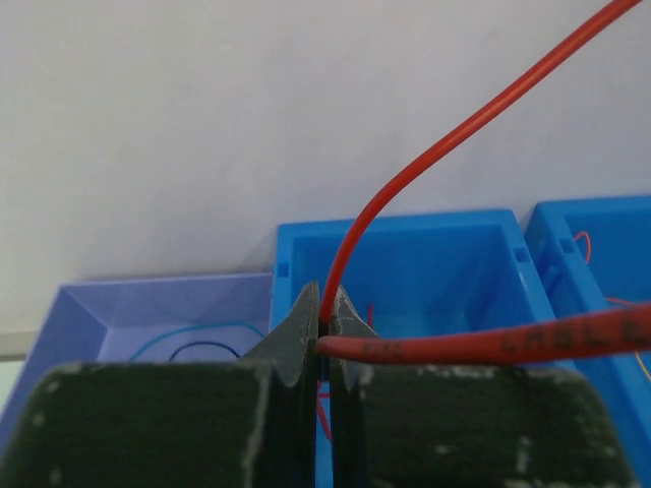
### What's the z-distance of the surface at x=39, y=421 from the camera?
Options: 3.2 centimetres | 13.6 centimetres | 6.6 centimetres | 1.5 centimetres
3.2 centimetres

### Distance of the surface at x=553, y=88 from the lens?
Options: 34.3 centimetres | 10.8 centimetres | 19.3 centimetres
19.3 centimetres

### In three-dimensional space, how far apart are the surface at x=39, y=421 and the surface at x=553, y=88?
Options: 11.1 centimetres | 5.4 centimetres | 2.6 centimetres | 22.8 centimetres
22.8 centimetres

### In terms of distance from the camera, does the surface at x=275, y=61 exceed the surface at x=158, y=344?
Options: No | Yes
No

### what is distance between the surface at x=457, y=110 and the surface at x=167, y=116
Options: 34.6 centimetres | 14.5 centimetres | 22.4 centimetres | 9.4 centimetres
14.5 centimetres

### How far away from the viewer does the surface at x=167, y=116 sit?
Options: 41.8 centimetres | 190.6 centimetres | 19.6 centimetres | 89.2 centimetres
19.6 centimetres

